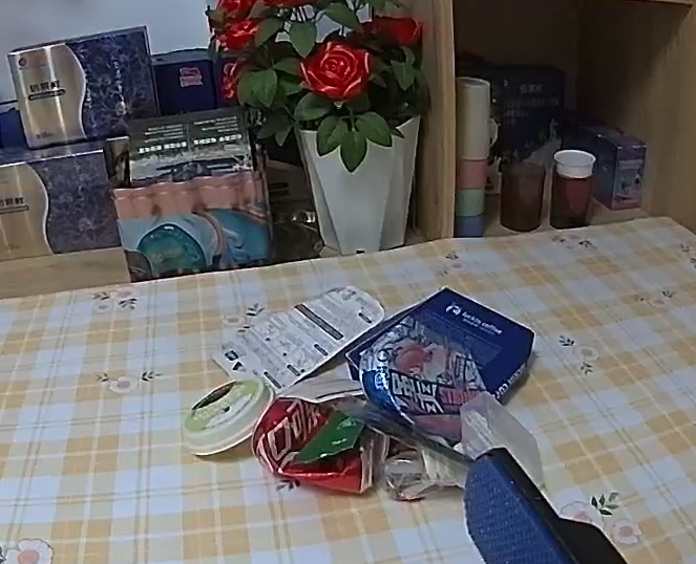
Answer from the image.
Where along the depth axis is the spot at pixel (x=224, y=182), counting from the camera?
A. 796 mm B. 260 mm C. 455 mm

A. 796 mm

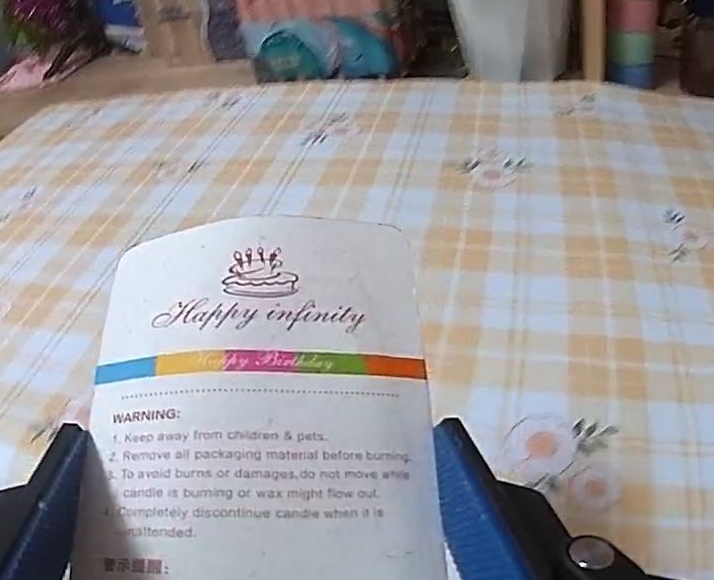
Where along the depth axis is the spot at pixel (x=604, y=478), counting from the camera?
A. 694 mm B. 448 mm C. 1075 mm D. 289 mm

D. 289 mm

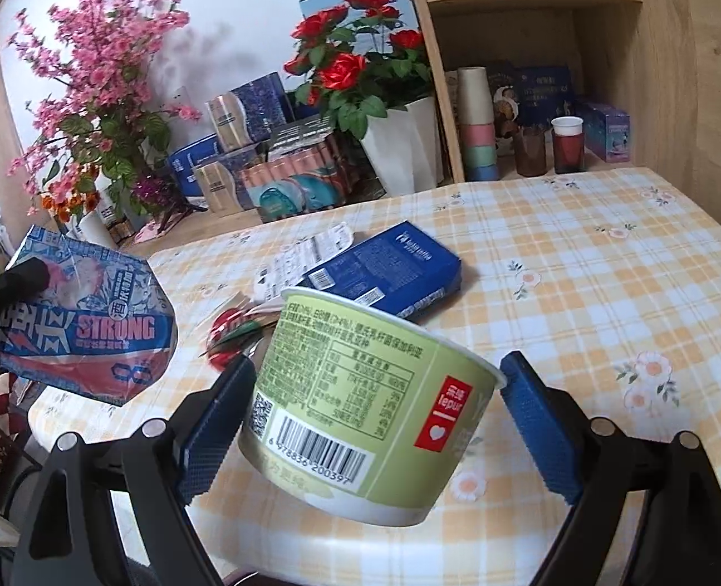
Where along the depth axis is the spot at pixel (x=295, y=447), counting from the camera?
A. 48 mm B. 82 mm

B. 82 mm

